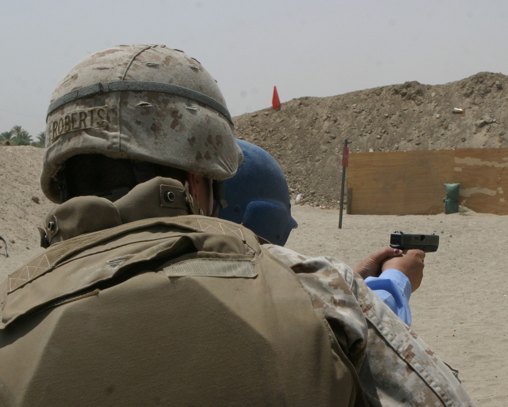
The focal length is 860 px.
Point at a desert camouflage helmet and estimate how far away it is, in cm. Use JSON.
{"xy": [139, 114], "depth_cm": 105.7}
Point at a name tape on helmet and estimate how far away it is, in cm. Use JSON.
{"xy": [77, 121], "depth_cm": 105.4}
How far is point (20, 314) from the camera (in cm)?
83.1
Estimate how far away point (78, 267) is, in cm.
86.4
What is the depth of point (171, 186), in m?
0.944
